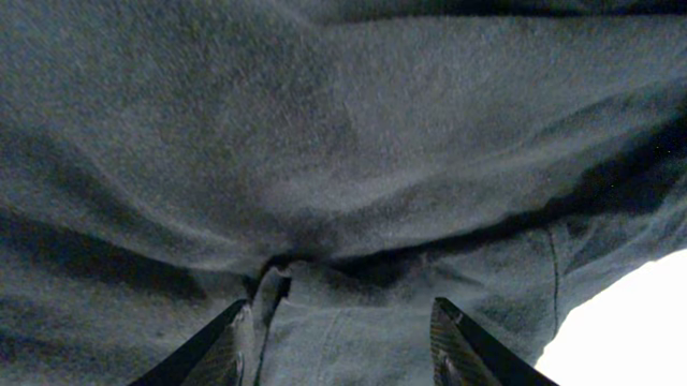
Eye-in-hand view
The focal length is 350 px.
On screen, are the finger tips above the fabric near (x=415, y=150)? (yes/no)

No.

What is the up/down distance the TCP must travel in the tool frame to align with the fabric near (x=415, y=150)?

Up by 0.037 metres.

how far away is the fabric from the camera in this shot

Around 0.106 metres.

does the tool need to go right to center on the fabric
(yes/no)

Yes.

